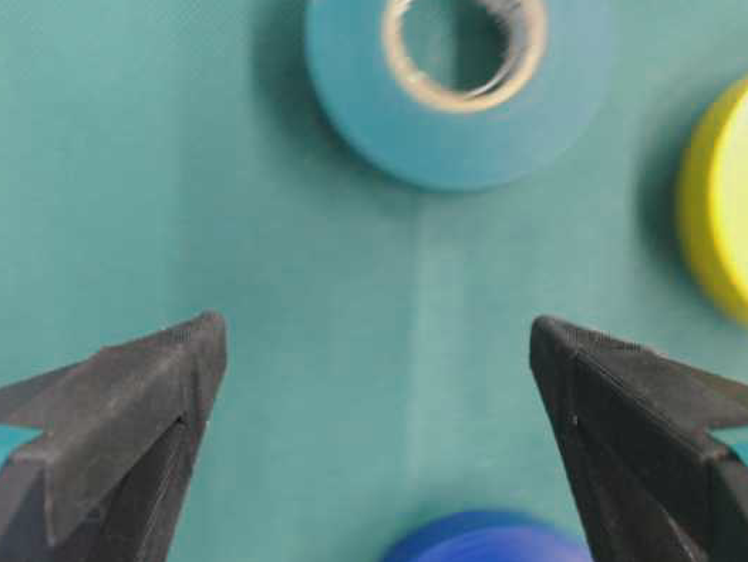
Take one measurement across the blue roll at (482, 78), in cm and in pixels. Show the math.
Physical span ≈ 7.1 cm
Opposite edges: (312, 78), (609, 78)
Span in pixels = 609 - 312 = 297 px
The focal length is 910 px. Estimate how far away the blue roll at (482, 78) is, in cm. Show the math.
Depth = focal length × physical span / span in pixels = 910 × 7.1 / 297 = 21.8 cm
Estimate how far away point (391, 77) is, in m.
0.210
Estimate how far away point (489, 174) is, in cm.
21.3
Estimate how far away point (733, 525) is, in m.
0.088
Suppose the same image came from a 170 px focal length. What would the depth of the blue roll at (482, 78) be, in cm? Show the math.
Depth = focal length × physical span / span in pixels = 170 × 7.1 / 297 = 4.1 cm
